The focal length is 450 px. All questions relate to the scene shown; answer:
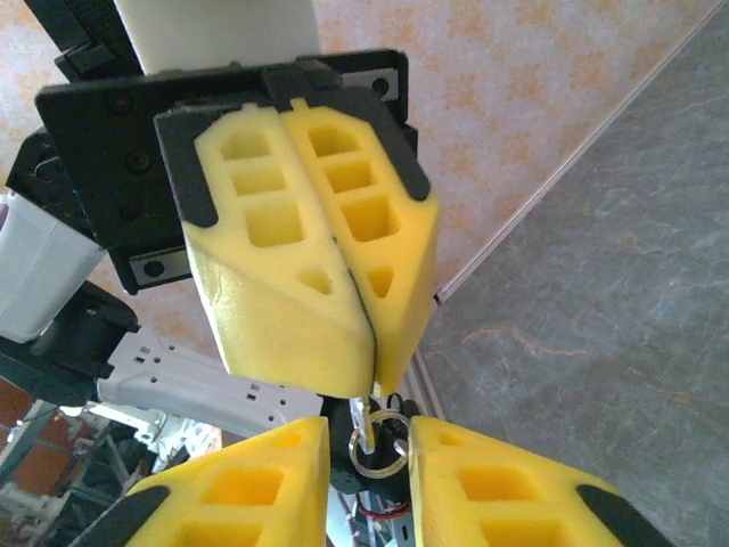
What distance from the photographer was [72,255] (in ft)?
0.886

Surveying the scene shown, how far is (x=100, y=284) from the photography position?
62.6 cm

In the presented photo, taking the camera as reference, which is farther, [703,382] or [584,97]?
[584,97]

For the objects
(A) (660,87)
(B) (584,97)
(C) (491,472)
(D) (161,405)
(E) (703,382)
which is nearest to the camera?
(C) (491,472)

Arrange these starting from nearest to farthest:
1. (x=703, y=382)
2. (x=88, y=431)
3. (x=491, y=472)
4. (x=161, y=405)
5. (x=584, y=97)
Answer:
1. (x=491, y=472)
2. (x=703, y=382)
3. (x=161, y=405)
4. (x=584, y=97)
5. (x=88, y=431)

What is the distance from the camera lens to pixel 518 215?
2.136 feet

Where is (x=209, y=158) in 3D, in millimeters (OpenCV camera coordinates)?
(-32, -22, 89)

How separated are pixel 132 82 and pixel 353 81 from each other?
0.209 ft

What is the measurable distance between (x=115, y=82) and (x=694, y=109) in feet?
1.864

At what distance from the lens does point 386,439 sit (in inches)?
18.55

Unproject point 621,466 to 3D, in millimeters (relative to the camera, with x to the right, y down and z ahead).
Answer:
(190, 148, 332)

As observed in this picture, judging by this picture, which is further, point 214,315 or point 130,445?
point 130,445

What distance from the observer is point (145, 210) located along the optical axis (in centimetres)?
12.5

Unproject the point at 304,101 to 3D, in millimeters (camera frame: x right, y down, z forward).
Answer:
(-15, -40, 106)

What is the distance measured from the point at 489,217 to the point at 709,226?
0.351m

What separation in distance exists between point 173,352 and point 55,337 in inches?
3.75

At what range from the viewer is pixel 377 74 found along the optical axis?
142 mm

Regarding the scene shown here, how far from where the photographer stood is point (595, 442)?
0.358 metres

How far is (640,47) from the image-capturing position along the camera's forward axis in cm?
63.3

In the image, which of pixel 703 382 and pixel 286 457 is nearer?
pixel 286 457

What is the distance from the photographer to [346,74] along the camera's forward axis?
5.47 inches

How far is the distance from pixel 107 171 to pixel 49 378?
0.343 metres

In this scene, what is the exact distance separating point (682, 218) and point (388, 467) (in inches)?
14.72
